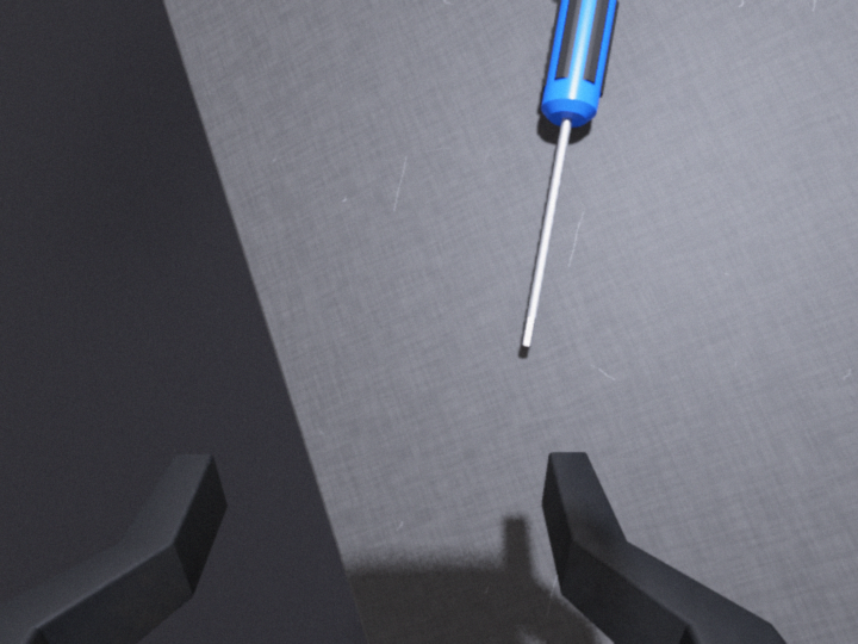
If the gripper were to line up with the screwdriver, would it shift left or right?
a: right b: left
a: right
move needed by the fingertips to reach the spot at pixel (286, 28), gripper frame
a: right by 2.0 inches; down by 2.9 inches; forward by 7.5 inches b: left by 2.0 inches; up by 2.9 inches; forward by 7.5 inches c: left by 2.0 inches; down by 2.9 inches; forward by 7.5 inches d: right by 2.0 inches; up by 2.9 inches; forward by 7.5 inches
b: left by 2.0 inches; up by 2.9 inches; forward by 7.5 inches
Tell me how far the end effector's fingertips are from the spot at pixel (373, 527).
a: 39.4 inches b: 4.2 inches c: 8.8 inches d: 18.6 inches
b: 4.2 inches
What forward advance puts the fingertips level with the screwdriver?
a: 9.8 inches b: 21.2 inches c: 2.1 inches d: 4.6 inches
d: 4.6 inches
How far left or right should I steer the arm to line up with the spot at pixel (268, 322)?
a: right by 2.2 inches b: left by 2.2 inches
b: left by 2.2 inches
